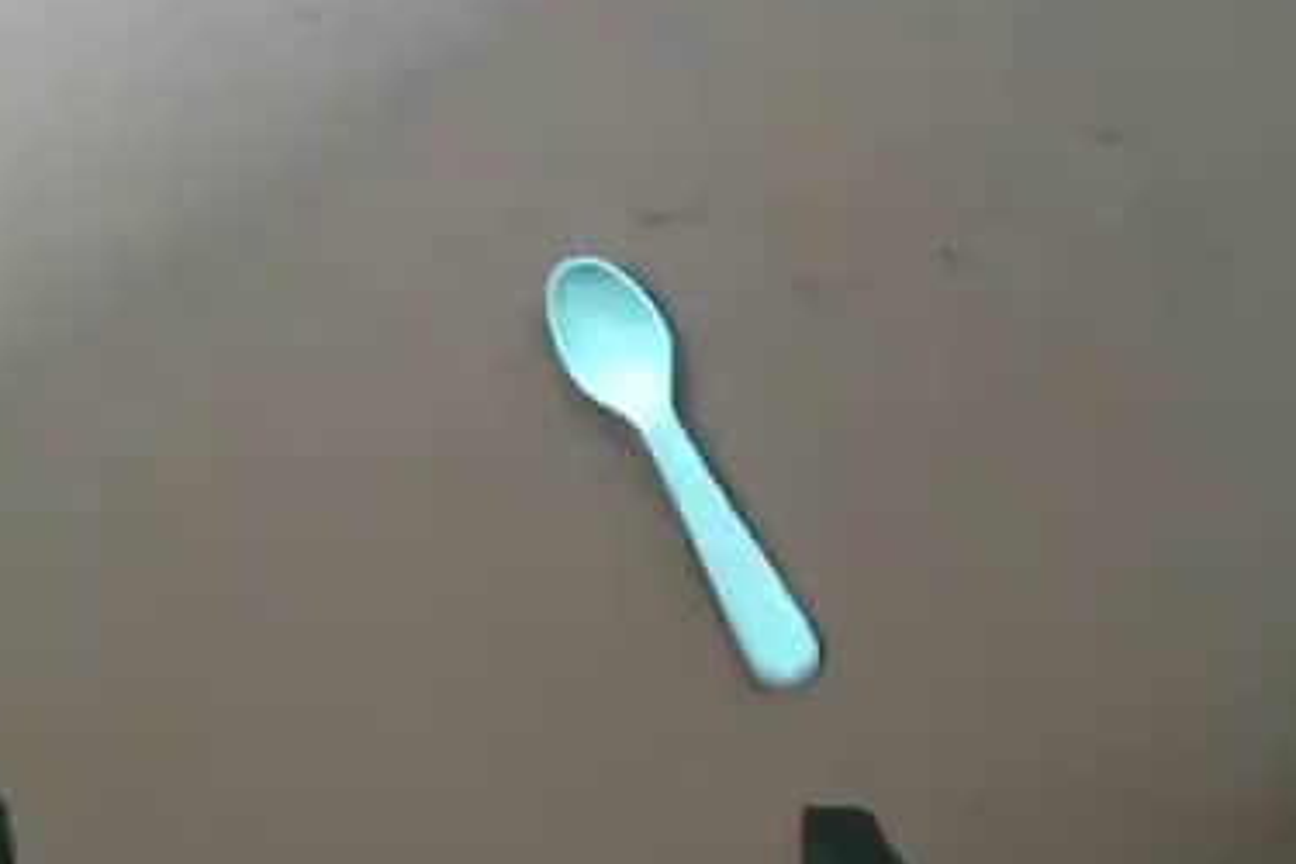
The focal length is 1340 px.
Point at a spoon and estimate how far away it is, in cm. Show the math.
Position in the image: (606, 326)
Endpoints: (563, 261), (816, 670)
Span in the image = √((816 − 563)² + (670 − 261)²) = 481 px
Real span ≈ 15.8 cm
Distance from the camera = focal length × real span / span in the image = 1340 × 15.8 / 481 = 44.0 cm
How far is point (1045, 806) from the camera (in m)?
0.448
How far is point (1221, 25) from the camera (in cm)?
38.6
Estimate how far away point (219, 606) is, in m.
0.458
